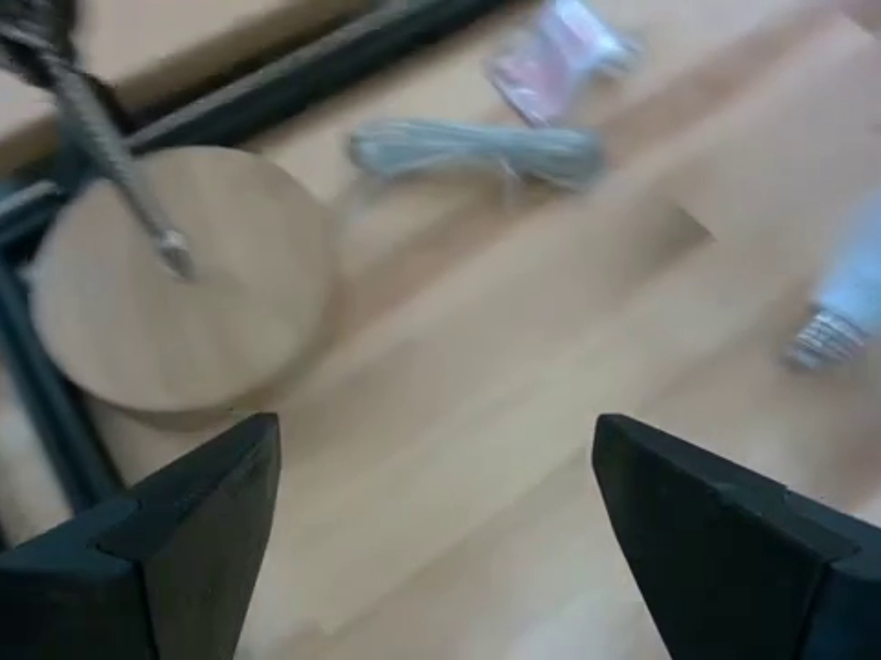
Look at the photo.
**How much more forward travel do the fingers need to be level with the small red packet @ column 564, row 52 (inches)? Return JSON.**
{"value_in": 10.9}

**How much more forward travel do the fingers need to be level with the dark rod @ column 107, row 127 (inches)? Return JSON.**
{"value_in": 4.0}

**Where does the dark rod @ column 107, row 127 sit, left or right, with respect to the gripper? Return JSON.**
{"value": "left"}

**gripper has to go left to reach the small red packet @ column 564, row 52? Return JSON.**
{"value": false}

